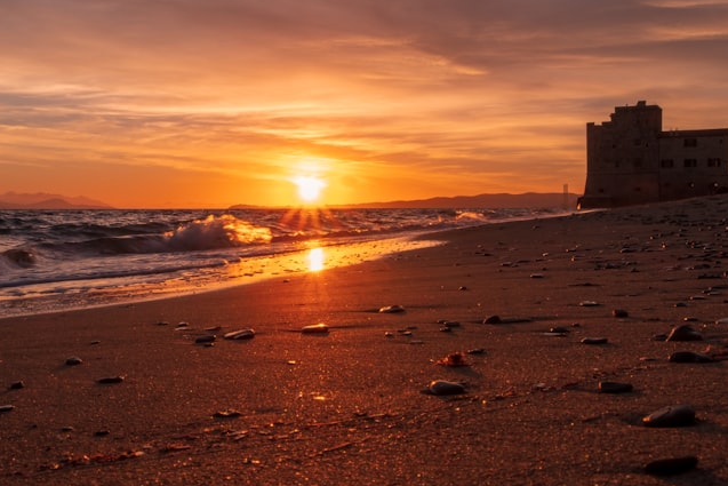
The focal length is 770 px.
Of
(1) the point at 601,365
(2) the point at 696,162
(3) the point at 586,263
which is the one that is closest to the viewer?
(1) the point at 601,365

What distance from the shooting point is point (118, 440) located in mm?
3108

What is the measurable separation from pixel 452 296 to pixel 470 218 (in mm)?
37719

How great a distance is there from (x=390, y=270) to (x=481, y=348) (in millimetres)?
7363

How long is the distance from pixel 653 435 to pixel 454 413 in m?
0.80

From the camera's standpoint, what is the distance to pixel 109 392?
407cm

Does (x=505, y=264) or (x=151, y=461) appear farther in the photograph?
(x=505, y=264)

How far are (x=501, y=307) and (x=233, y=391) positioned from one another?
3.57 m

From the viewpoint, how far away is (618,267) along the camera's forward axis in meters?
10.2

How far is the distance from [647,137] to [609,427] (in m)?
56.2

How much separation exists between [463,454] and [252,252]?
17.2m

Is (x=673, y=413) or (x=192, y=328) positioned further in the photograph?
(x=192, y=328)

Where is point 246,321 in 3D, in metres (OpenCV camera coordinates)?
(-1.05, 0.70, 6.80)

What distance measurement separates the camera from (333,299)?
8.50 metres

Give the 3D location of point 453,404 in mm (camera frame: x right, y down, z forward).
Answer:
(382, 700, 3443)

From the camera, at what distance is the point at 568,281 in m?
8.86

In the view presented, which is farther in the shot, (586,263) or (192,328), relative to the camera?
(586,263)

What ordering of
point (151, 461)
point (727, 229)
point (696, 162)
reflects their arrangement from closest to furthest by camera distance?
point (151, 461)
point (727, 229)
point (696, 162)

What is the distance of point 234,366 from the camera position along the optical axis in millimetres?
4654

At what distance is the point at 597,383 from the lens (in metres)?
3.70

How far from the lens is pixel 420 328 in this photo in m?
5.94

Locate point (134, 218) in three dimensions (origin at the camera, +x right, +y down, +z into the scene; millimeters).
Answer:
(-18747, -1931, 61605)

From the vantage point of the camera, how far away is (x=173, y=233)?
23613 millimetres
